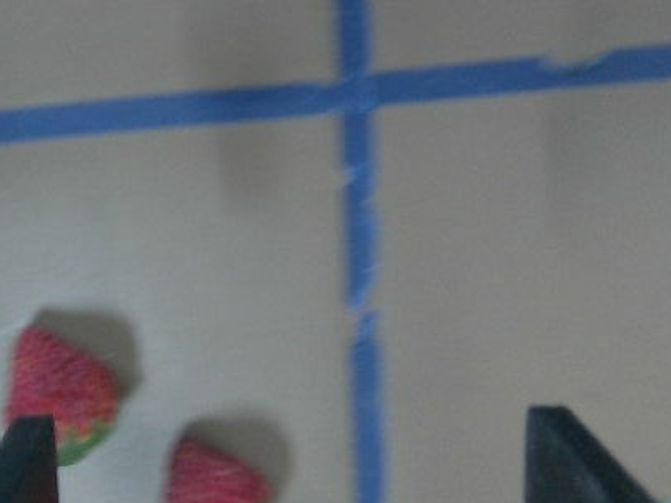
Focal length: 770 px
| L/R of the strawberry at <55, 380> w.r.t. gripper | Left. |
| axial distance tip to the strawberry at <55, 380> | 2.4 inches. |
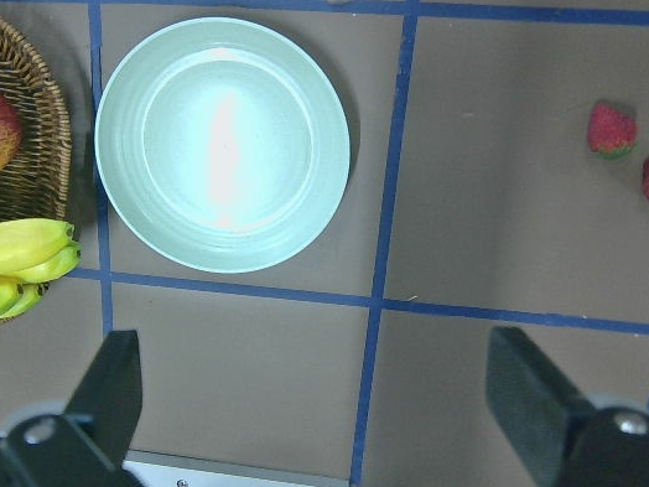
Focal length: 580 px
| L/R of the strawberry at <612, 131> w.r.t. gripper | Right. |
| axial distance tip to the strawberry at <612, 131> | 10.1 inches. |
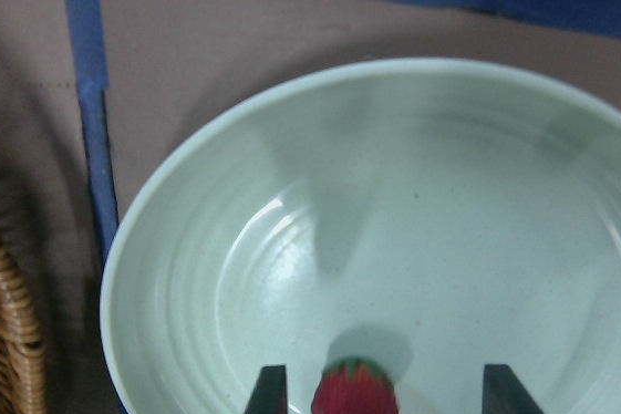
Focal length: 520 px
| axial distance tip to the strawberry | 0.9 inches. |
